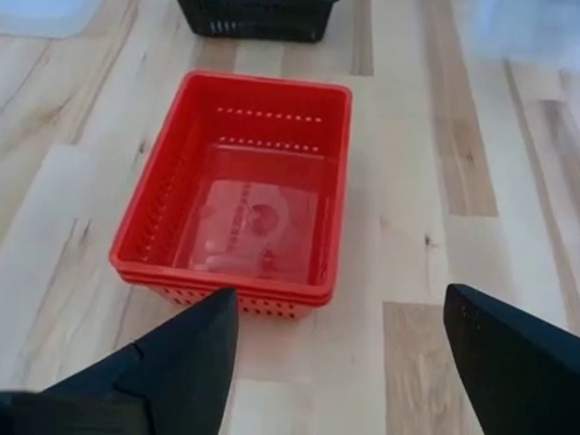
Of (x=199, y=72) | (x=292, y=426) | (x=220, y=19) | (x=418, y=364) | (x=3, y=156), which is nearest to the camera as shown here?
(x=292, y=426)

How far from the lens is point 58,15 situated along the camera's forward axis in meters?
0.428

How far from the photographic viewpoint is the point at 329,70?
1.389ft

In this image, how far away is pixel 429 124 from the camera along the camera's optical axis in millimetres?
384

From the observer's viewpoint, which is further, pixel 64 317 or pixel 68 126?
pixel 68 126

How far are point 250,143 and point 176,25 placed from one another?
0.203m

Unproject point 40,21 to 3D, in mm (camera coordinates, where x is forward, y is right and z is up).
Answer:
(432, -240, 189)

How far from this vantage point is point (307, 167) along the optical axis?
1.107 feet

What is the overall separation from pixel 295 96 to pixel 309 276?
0.407 feet

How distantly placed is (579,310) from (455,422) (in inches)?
4.71

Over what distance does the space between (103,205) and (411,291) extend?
0.231m

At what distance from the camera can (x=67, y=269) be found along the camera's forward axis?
0.985ft

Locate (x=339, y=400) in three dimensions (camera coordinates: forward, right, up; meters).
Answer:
(0.255, 0.029, -0.107)

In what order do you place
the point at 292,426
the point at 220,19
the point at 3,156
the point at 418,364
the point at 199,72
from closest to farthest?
the point at 292,426 < the point at 418,364 < the point at 199,72 < the point at 3,156 < the point at 220,19

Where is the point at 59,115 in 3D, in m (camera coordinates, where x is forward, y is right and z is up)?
(0.383, -0.197, 0.088)

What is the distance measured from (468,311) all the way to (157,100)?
14.29 inches

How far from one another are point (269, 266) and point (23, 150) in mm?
228

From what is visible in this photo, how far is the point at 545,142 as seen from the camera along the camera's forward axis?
1.230ft

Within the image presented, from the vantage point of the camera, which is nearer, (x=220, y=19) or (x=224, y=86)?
(x=224, y=86)

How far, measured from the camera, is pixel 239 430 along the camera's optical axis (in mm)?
245

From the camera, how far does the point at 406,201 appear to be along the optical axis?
33.6cm

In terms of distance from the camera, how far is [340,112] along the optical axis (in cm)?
30.0
